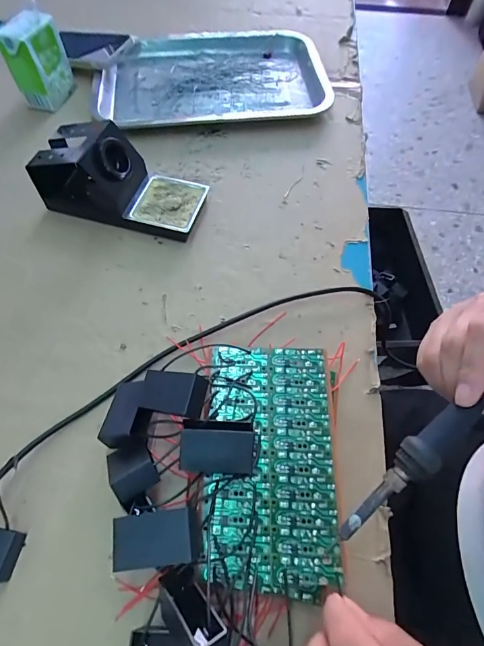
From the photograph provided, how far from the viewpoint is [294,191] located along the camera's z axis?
1.435ft

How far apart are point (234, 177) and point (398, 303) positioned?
86.8cm

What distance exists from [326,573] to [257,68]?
0.602 m

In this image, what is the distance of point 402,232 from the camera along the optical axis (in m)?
1.239

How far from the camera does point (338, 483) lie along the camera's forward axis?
266mm

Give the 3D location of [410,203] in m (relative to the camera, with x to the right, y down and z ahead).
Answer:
(0.649, -0.457, 1.477)

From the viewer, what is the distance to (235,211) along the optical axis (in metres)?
0.422

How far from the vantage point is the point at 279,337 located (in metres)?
0.343

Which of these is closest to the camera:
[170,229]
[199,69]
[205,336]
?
[205,336]

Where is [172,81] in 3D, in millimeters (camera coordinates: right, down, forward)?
(-94, -325, 518)

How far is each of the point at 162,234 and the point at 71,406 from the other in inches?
7.41

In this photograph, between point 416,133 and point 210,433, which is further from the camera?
point 416,133

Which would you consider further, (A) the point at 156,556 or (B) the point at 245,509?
(B) the point at 245,509

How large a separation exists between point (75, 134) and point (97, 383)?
0.821ft

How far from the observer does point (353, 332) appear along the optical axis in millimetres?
351

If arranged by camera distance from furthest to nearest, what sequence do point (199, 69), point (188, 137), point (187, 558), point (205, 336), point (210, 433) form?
point (199, 69), point (188, 137), point (205, 336), point (210, 433), point (187, 558)

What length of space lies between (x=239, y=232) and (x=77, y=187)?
167mm

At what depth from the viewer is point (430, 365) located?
253mm

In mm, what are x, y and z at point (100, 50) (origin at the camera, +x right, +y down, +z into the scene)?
(-219, -421, 596)

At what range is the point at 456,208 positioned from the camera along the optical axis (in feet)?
4.764

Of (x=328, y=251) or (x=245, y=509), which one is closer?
(x=245, y=509)

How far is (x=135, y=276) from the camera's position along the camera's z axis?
0.376 metres
